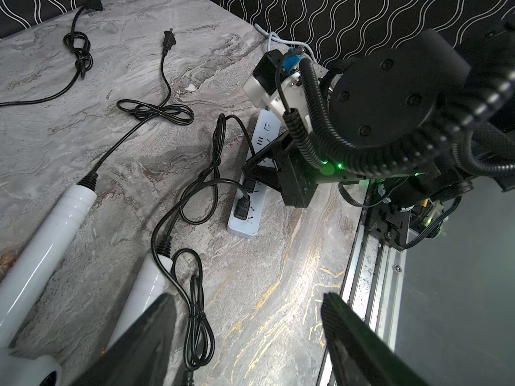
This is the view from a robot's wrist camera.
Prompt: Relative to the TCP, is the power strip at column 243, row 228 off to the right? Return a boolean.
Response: False

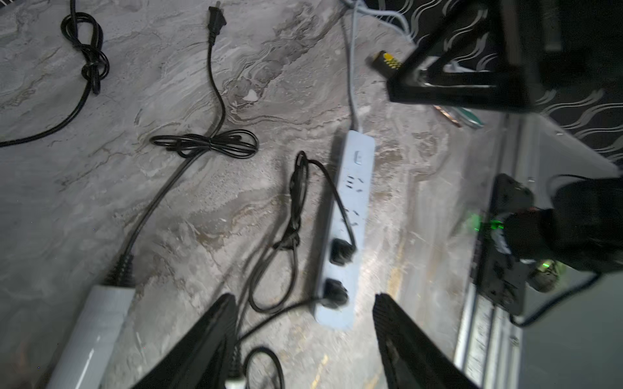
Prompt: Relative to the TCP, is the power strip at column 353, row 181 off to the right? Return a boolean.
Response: True

